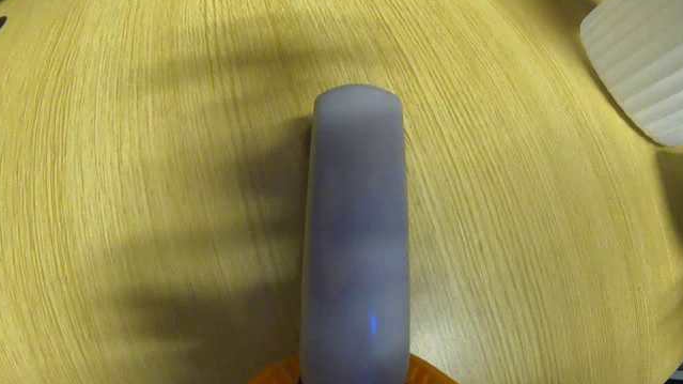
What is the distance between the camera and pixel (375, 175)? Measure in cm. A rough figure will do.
around 11 centimetres

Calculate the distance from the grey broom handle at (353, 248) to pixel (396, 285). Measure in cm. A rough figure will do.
around 2 centimetres

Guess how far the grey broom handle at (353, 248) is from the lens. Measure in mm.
around 98 millimetres

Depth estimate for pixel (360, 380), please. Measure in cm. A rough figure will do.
around 9 centimetres

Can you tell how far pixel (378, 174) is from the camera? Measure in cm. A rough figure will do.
around 11 centimetres

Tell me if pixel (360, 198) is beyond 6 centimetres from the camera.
yes

